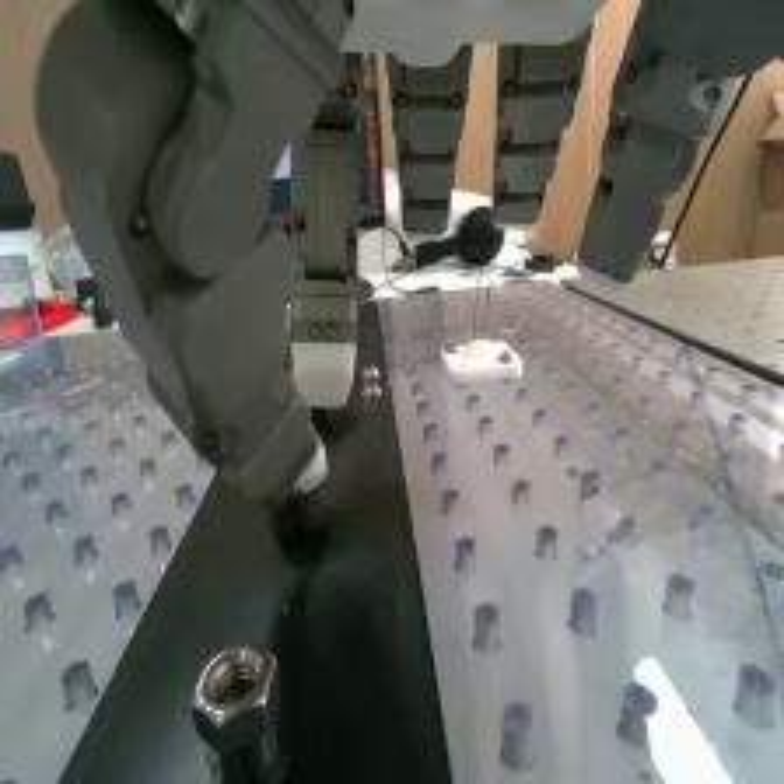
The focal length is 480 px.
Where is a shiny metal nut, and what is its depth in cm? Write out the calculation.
Location: (236, 698)
Edges: (194, 701), (274, 701)
Apparent span = 274 − 194 = 80 px
True span ≈ 1.3 cm
Depth = focal length × true span / apparent span = 480 × 1.3 / 80 = 7.8 cm
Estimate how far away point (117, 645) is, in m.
0.12
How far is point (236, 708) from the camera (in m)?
0.07
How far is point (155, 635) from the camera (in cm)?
11.0
